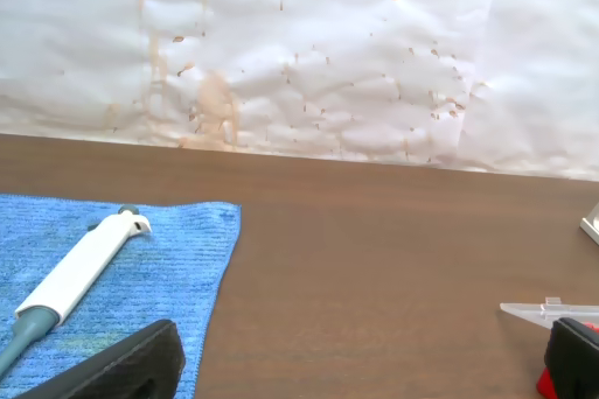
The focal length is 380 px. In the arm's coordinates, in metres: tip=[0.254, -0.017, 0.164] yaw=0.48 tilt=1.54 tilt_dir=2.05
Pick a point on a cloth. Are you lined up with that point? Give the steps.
Cloth: at (157, 284)
Going straight down, the gripper lands: below the picture
Error right in the picture ≈ -0.166 m
Error up in the picture ≈ 0.180 m
Picture right, in the arm's axes = (cos(yaw), sin(yaw)) = (cos(0.48), sin(0.48)) = (0.887, 0.462)
Picture up, in the arm's axes = (-sin(yaw), cos(yaw)) = (-0.462, 0.887)
Move = error right × picture right + error up × picture up = -0.166 × (0.887, 0.462) + 0.180 × (-0.462, 0.887) = (-0.230, 0.083) m
Goal = tip + move = (0.254, -0.017) + (-0.230, 0.083) = (0.024, 0.066) m
Length of the move = √((-0.230)² + 0.083²) = 0.245 m
Lined up (within 0.02 m)? 0.245 ≥ 0.02, so no
